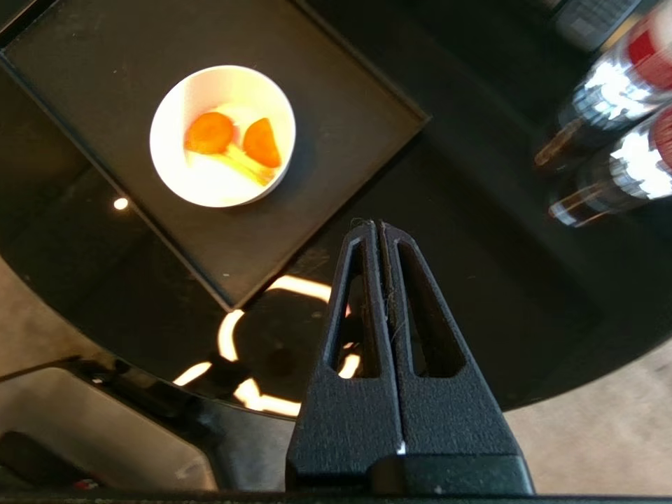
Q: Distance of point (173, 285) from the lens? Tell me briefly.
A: Point (173, 285) lies at roughly 41.7 cm from the camera.
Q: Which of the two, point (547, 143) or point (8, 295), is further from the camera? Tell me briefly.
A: Comparing how far point (547, 143) and point (8, 295) are from the camera, the farther is point (8, 295).
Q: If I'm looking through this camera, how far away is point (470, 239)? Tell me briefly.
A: In camera coordinates, point (470, 239) has a depth of 40.6 cm.
